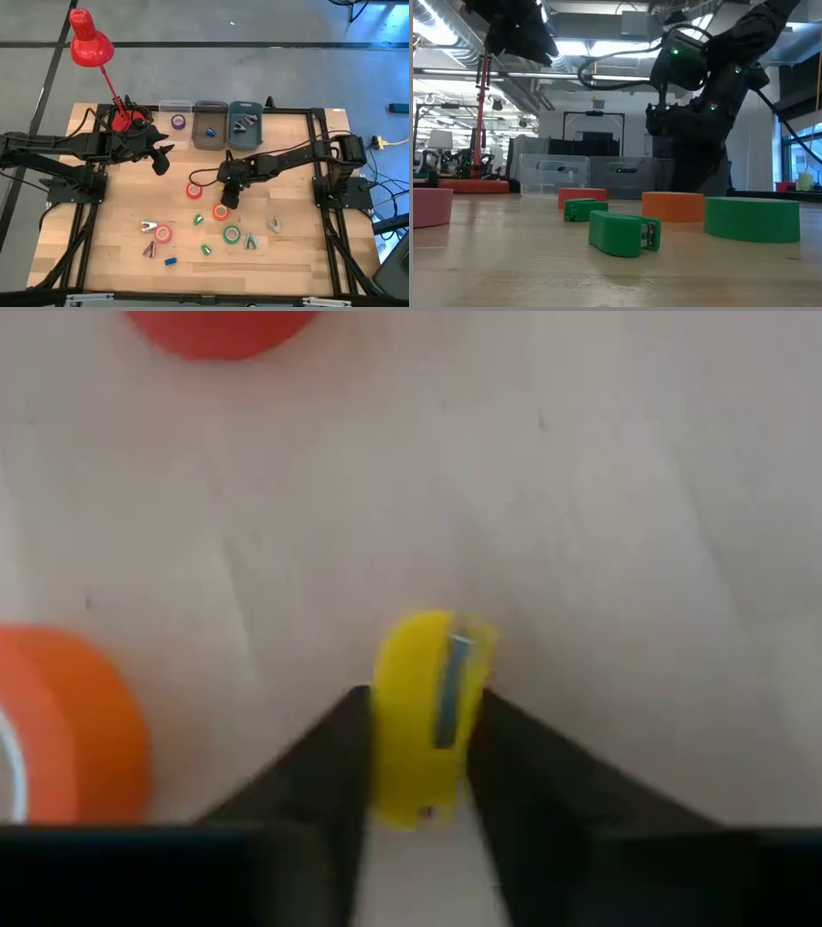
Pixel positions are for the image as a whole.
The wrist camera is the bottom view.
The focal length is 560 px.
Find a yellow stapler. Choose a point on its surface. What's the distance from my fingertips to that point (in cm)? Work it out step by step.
Where the fingertips would meet: at (424, 712), depth: about 10.9 cm
Yellow stapler: at (424, 714), depth: about 9.8 cm
Forward = object depth - fingertip depth = 9.8 - 10.9 = -1.1 cm
Right of the fingertips: about -0.1 cm
Down from the fingertips: about -0.2 cm
Straight-line distance = sqrt(forward^2 + right^2 + down^2) = sqrt((-1.1)^2 + (-0.1)^2 + (-0.2)^2) = 1.1 cm
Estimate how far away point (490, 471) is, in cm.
11.3
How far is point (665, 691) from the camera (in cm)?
10.5
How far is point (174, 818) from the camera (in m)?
0.119
